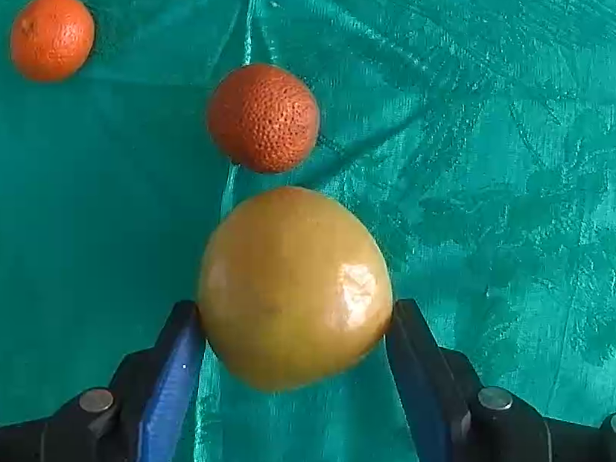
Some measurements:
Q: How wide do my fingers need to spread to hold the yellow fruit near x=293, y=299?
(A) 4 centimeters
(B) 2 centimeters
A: A
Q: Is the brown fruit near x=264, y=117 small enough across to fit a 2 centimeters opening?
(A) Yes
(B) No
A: B
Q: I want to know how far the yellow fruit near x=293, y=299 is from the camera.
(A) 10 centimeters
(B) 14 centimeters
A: A
